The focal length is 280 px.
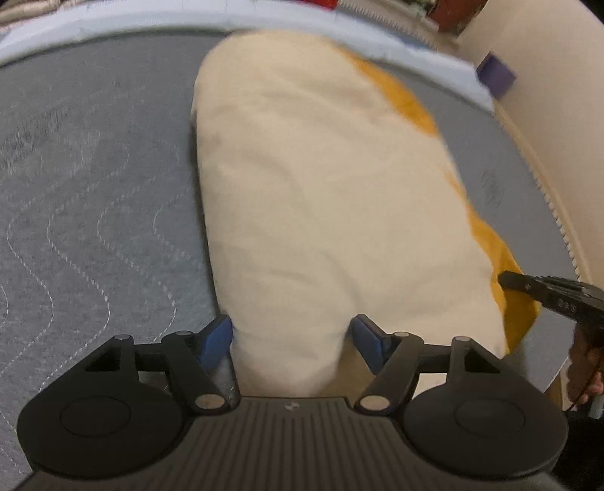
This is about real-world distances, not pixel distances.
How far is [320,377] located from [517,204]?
0.637 m

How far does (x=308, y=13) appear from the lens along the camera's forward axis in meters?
0.483

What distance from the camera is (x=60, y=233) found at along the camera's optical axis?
16.8 centimetres

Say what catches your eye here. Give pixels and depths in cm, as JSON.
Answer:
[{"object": "grey quilted bed cover", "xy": [94, 196], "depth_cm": 19.2}]

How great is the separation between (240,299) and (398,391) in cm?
8.3

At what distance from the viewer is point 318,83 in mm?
196

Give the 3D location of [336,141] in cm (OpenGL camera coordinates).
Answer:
(2.8, 7.5, -18.1)

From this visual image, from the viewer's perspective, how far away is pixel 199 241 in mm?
209

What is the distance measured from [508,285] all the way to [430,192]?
136 millimetres

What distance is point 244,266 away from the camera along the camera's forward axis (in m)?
0.128

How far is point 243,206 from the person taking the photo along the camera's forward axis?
13.5cm

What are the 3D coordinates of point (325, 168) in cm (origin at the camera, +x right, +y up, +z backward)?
(1.8, 5.0, -16.5)

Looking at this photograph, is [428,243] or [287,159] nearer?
[287,159]

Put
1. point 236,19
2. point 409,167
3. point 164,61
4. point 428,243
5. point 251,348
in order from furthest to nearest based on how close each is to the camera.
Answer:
point 236,19 → point 164,61 → point 409,167 → point 428,243 → point 251,348

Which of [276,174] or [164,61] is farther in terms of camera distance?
[164,61]

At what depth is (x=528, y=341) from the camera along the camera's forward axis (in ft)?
0.893

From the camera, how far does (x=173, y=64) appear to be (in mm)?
303

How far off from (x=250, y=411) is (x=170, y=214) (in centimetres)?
19.2
